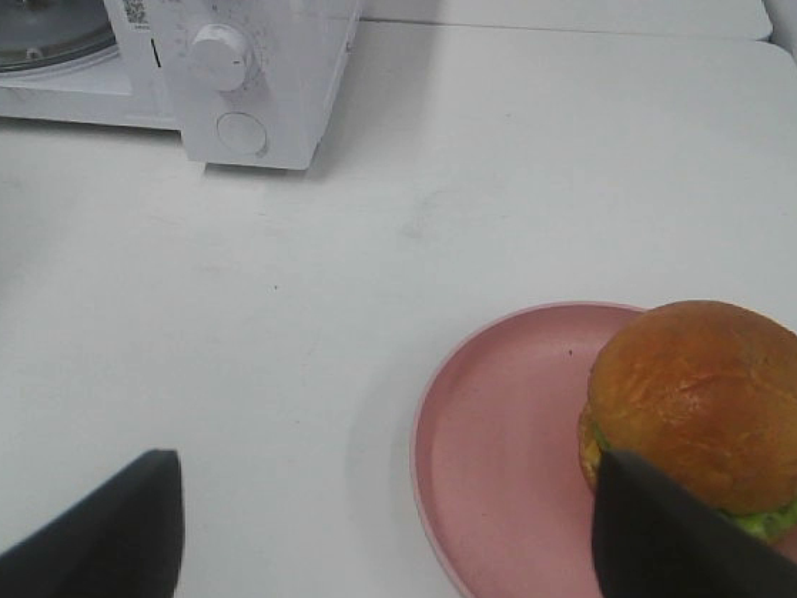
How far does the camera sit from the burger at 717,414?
Approximately 0.295 m
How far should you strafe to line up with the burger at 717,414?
0.138 m right
